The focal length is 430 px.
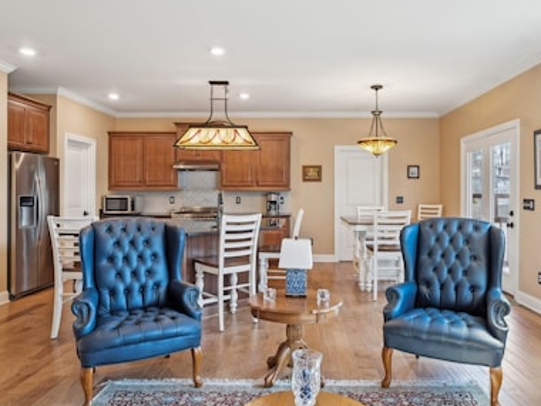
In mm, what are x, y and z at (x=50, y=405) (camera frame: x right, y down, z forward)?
(-1294, 1196, 2639)

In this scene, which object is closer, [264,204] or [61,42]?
[61,42]

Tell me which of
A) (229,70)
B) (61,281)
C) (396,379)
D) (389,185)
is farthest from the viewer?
(389,185)

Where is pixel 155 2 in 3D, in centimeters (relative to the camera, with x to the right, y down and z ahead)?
(-86, -153, 328)

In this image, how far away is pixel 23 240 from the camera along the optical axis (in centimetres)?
514

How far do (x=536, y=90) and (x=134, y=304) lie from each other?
14.4 ft

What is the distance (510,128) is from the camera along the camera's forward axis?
4.85 m

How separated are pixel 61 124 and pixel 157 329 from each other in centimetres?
444

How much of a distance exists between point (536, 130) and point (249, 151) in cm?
431

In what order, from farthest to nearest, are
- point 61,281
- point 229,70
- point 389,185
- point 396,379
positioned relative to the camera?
point 389,185 → point 229,70 → point 61,281 → point 396,379

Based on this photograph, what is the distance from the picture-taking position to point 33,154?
544 cm

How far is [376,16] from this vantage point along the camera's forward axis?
11.2 ft

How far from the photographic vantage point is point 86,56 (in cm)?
462

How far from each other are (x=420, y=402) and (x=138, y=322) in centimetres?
179

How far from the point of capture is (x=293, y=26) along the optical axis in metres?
3.68

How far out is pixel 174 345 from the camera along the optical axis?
2.72m

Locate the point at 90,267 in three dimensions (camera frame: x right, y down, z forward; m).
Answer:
(-1.22, 0.44, 3.01)

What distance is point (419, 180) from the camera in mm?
7417

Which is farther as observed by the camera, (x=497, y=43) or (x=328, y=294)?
(x=497, y=43)

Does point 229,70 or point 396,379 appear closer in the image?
point 396,379

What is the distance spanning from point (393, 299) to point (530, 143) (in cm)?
289

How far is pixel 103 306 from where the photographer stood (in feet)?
9.71

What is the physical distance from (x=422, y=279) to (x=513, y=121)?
9.50 ft
